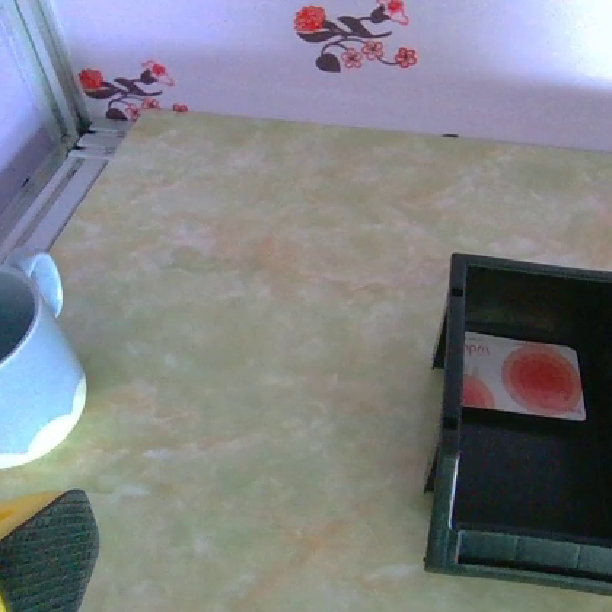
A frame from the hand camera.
- How far away along the pointing direction is the black bin at 539,268 from the gripper fingertips? I need it in centimetres.
- Approximately 26.0 centimeters.
- Is the black bin at 539,268 to the gripper's left or to its right?
- Looks like right.
